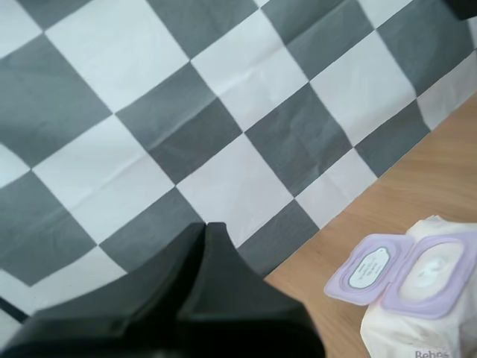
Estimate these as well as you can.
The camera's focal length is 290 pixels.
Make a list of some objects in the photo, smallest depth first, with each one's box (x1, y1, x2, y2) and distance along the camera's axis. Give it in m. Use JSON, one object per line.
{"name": "baby wipes pack", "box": [325, 216, 477, 358], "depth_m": 0.265}
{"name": "checkered cloth", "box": [0, 0, 477, 313], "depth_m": 0.472}

